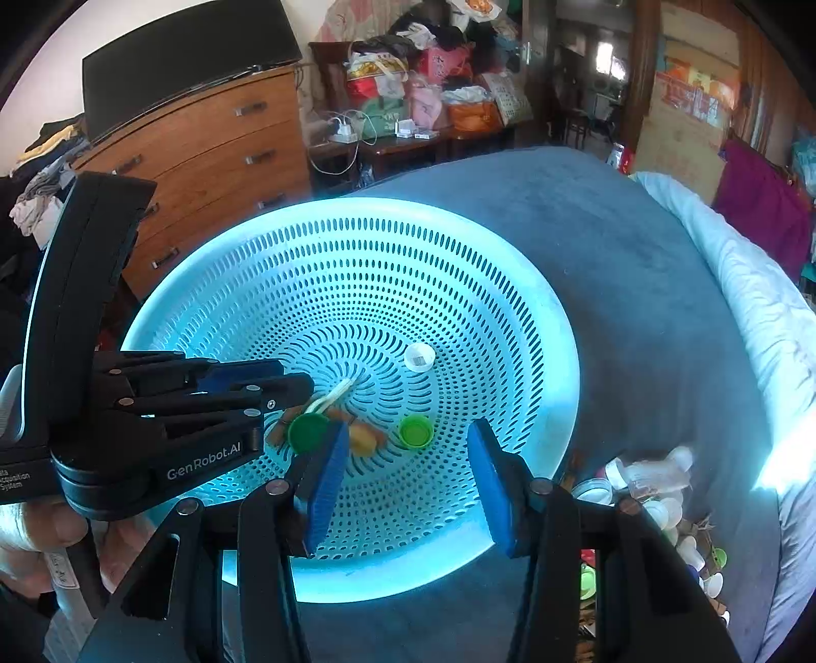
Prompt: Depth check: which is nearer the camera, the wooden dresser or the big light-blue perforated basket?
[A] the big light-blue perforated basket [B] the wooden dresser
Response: [A]

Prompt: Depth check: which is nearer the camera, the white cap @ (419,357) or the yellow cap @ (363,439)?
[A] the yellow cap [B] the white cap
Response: [A]

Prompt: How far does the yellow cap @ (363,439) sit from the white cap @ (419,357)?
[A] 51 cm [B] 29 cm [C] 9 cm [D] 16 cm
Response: [C]

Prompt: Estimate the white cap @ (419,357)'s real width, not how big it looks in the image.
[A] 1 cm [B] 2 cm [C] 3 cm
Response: [C]

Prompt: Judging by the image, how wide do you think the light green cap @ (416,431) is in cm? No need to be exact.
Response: 3 cm

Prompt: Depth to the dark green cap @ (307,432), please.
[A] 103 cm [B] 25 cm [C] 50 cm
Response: [B]

